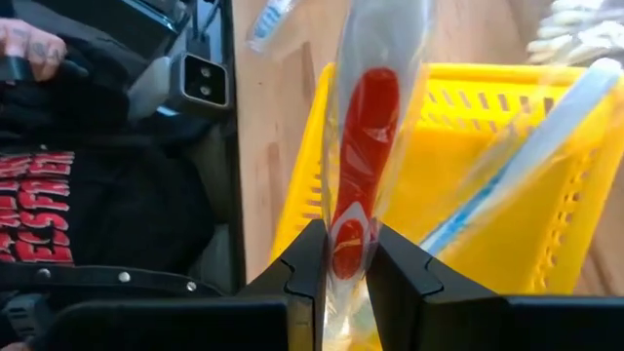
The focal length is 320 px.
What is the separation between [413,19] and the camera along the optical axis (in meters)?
0.062

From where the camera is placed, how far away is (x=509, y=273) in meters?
0.137

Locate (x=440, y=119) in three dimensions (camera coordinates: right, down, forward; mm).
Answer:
(60, -27, 153)

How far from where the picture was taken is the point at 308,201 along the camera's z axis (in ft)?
0.536

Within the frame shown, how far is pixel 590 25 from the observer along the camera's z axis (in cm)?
11.8

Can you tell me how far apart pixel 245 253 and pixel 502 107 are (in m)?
0.213

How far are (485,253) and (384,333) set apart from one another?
8.7 centimetres

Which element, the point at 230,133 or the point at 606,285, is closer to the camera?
the point at 606,285

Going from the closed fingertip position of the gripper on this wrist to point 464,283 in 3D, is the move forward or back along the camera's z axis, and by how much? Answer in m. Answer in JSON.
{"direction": "back", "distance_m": 0.046}

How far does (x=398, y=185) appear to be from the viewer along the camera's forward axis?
0.580 feet

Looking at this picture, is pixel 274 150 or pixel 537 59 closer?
pixel 537 59

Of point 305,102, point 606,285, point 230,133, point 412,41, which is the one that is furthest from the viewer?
point 230,133

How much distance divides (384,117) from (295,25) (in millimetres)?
219

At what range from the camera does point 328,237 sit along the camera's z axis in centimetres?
8.6

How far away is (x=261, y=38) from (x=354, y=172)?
0.240 meters

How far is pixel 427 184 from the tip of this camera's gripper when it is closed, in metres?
0.075

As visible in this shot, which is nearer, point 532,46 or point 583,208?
point 583,208

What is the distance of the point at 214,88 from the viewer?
279 millimetres

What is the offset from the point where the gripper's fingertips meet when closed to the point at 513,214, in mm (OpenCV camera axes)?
(76, -1, 29)

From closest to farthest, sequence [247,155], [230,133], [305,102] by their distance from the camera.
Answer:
[305,102] < [247,155] < [230,133]

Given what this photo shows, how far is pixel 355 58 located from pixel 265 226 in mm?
199

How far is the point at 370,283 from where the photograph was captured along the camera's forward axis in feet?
0.292

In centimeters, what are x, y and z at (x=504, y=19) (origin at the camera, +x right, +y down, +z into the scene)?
(9.2, -7.6, 15.3)

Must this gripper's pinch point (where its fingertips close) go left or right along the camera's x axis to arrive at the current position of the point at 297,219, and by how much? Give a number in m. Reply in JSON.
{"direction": "left", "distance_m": 0.021}

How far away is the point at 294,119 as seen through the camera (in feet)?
0.793

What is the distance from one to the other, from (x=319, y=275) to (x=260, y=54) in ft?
0.833

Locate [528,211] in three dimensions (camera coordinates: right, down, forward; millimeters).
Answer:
(91, 16, 135)
